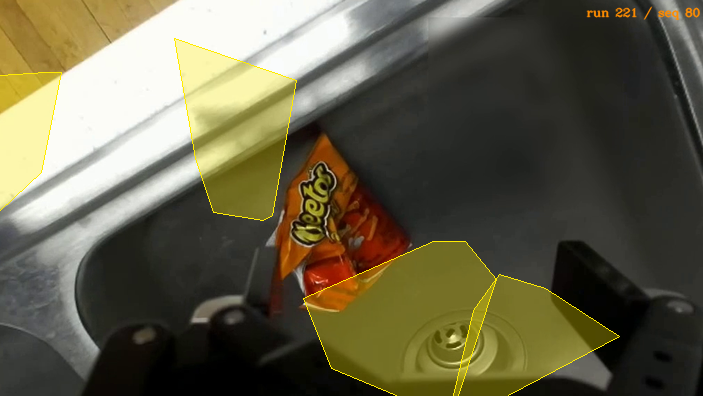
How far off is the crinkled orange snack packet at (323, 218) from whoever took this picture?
35.9 cm

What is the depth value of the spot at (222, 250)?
41.5 cm

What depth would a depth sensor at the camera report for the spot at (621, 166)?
37.0 cm

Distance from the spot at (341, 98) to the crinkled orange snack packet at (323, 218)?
11.3 cm

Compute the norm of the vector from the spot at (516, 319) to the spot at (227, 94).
33.8 cm

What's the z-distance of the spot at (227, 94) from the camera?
25.4 cm

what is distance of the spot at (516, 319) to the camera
46.4 cm

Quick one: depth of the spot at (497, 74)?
38.8 cm

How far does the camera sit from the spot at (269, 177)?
40.0 cm

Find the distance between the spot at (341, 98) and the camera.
26.9 cm

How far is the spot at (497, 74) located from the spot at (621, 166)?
10.9 cm

